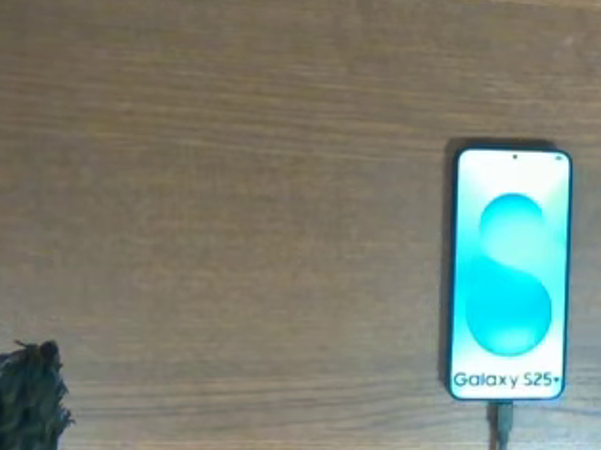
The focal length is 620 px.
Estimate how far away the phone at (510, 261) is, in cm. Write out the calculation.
Actual size ≈ 15.9 cm
Opposite edges: (507, 398), (513, 146)
Size in pixels = √((513 − 507)² + (398 − 146)²) = 252 px
Distance from the camera = focal length × actual size / size in pixels = 620 × 15.9 / 252 = 39.1 cm
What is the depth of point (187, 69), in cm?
37.8
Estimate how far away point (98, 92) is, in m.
0.372
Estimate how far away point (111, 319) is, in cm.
37.2
